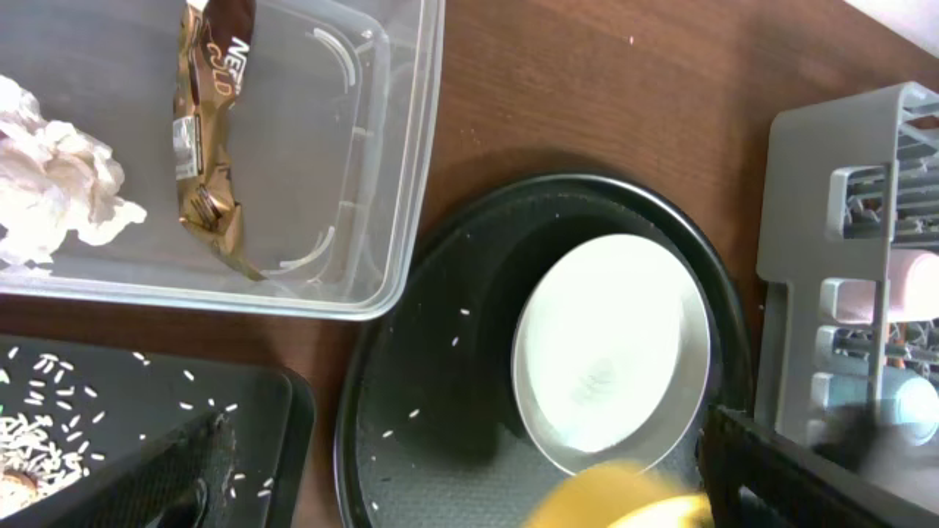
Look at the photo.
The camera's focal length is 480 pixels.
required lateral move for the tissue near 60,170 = Left.
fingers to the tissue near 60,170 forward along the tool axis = 13.4 centimeters.
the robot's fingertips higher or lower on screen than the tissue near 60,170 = Lower.
